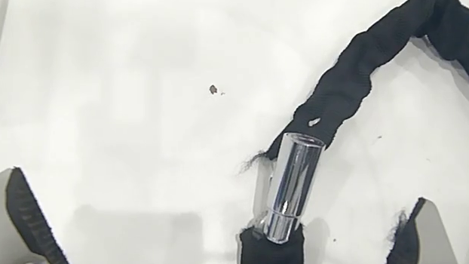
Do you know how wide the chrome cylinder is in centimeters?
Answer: 1.8
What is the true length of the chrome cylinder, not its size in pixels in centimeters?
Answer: 4.9
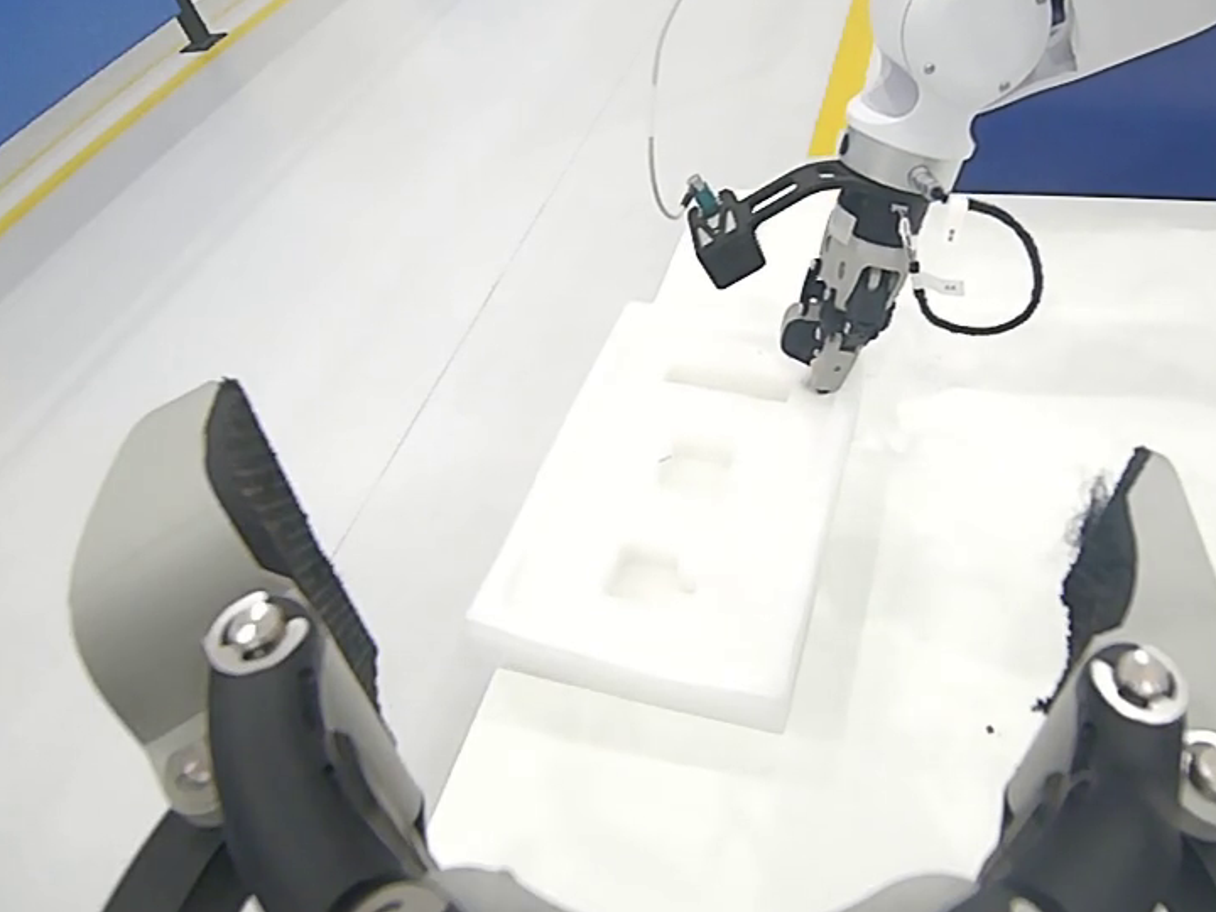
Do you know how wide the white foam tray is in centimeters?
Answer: 20.5
